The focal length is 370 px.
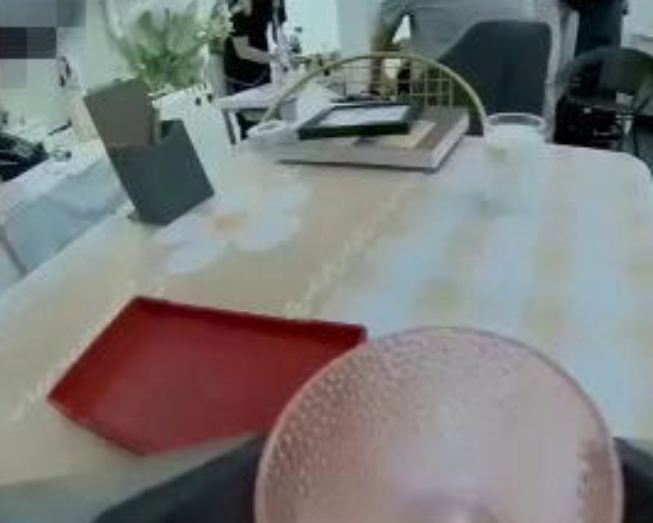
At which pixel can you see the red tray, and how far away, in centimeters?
(200,369), 23.2 centimeters

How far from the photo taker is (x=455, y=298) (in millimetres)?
234

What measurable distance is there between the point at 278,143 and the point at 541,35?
2.582ft

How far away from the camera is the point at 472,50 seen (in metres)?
0.761

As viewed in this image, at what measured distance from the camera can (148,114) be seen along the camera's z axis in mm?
443

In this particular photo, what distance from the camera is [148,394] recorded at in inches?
8.92

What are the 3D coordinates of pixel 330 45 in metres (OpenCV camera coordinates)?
(-0.069, -2.666, 4.277)

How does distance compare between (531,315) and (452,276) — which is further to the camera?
(452,276)

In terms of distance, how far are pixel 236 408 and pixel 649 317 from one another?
0.253m

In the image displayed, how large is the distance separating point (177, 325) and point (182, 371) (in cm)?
4.7

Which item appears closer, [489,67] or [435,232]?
[435,232]

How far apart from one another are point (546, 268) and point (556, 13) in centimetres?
201.4

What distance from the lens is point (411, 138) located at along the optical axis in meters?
0.413

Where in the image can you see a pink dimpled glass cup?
(435, 484)

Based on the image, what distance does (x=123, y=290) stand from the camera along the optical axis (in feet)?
1.117

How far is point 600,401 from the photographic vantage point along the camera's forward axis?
0.145 metres

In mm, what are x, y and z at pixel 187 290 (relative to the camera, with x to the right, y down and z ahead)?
(-116, 24, 317)

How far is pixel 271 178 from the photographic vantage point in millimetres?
481
